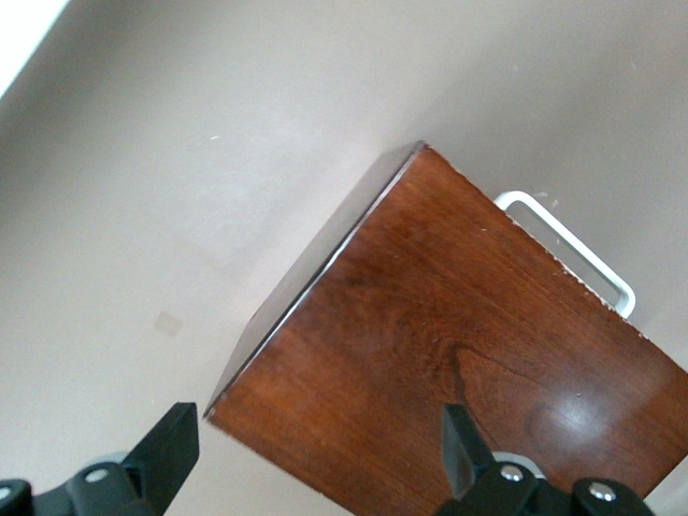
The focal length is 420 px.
**Question:** What's the spacing between the jaw tips and the handle? I need it in metres.
**Answer:** 0.341

